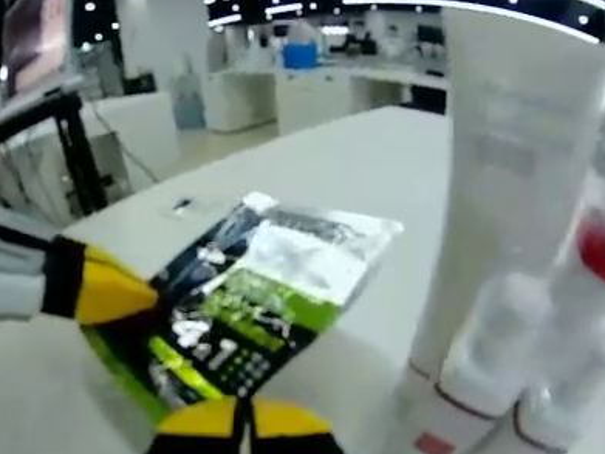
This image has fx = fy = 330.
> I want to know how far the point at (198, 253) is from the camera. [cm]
19.1cm
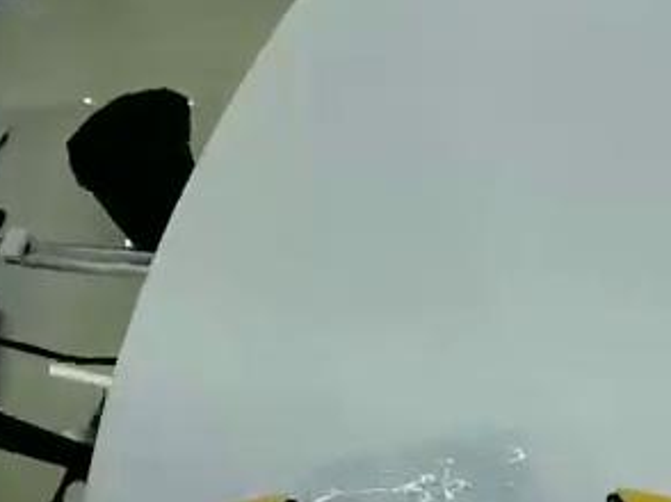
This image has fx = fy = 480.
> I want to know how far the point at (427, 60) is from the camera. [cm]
22.6cm
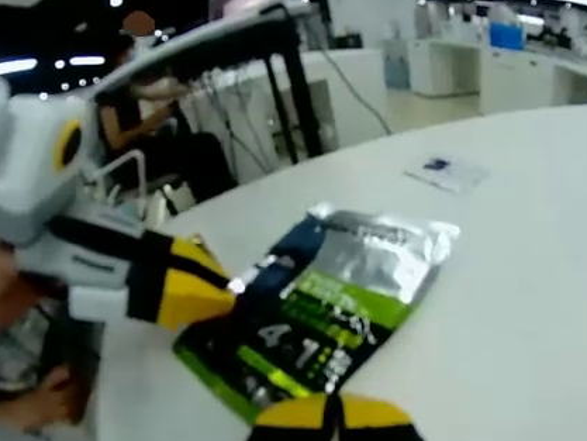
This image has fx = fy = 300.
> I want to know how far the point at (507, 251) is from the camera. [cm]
15.2cm
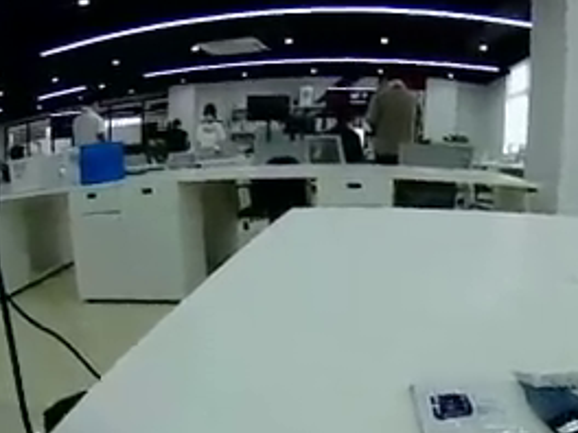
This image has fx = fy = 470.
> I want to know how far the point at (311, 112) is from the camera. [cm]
483.7cm
